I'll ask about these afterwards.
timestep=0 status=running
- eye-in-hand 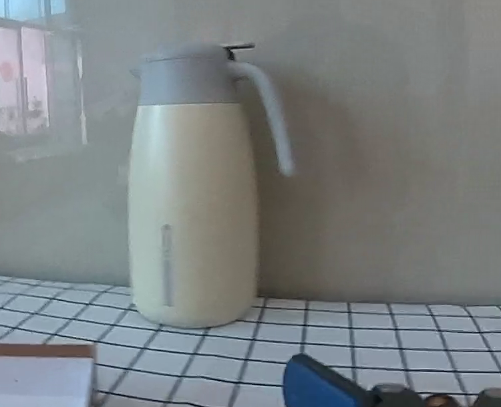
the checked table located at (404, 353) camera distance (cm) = 43.5
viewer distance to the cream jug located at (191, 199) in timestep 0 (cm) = 45.9
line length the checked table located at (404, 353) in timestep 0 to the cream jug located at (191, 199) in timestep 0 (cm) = 24.7
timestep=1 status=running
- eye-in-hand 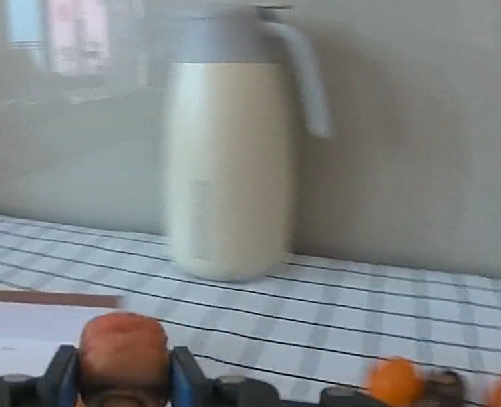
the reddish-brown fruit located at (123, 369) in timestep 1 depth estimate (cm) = 12.2
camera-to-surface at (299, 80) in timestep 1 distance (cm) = 52.0
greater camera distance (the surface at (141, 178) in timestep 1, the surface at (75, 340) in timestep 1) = surface at (141, 178) in timestep 1
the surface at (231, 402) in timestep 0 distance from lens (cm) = 35.4
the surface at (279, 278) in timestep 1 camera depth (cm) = 52.0
